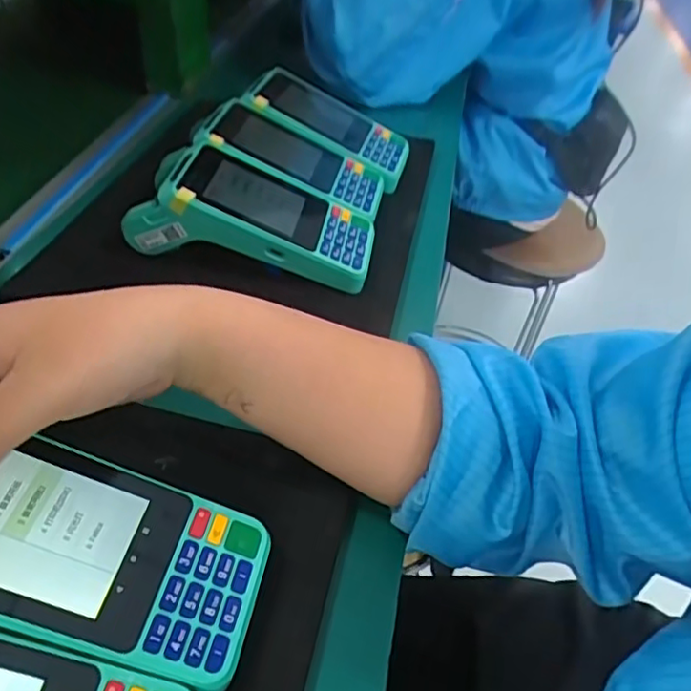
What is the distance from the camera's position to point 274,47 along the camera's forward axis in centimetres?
78.8

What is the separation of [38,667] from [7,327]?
123 mm

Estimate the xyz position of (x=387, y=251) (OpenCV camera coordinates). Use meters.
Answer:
(0.035, -0.077, 0.491)

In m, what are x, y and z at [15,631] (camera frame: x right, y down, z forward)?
(-0.120, 0.104, 0.218)

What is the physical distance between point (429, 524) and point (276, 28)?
725 mm

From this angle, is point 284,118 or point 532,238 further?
point 532,238

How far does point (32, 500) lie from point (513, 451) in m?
0.21

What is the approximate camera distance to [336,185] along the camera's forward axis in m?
0.50

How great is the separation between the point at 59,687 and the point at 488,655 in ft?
0.98

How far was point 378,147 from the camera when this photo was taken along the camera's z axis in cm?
56.8

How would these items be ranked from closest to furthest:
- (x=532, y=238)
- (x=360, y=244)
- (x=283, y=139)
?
1. (x=360, y=244)
2. (x=283, y=139)
3. (x=532, y=238)

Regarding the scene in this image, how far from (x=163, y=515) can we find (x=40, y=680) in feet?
0.24

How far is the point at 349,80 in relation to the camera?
706 mm

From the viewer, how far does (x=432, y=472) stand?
278 millimetres

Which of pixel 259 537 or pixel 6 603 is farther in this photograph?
pixel 259 537

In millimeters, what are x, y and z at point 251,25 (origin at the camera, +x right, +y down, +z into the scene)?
(-139, -475, 892)

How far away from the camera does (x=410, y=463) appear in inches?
11.34

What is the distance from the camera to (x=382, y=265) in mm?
469

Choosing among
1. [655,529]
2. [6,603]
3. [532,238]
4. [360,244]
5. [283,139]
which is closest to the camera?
[6,603]

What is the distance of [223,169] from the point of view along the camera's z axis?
442mm

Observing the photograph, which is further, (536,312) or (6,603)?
(536,312)

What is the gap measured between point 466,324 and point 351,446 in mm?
1463

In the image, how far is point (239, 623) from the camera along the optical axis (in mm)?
250
